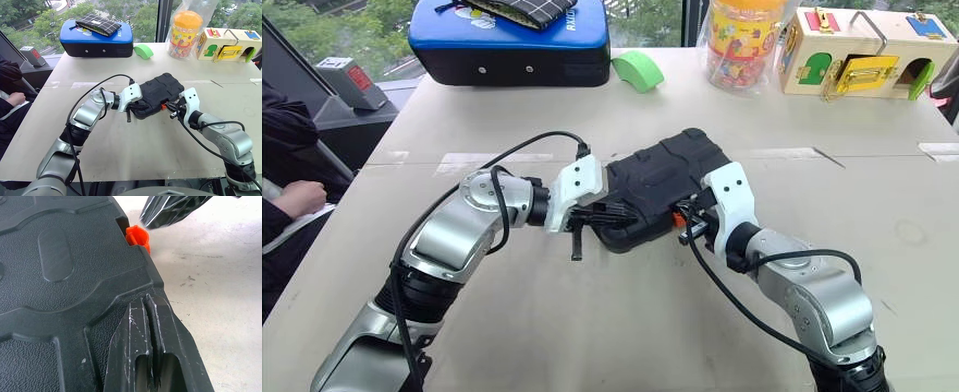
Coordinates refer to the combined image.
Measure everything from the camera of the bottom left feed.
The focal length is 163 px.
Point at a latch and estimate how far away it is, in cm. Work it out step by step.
Pixel: (137, 236)
Edge pixels: (125, 231), (149, 242)
Apparent span = √((149 − 125)² + (242 − 231)²) = 26 px
Actual span ≈ 2.3 cm
Depth = focal length × actual span ÷ apparent span = 163 × 2.3 ÷ 26 = 14.4 cm
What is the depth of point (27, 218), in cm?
14.1
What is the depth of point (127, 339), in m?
0.061
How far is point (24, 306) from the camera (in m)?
0.099
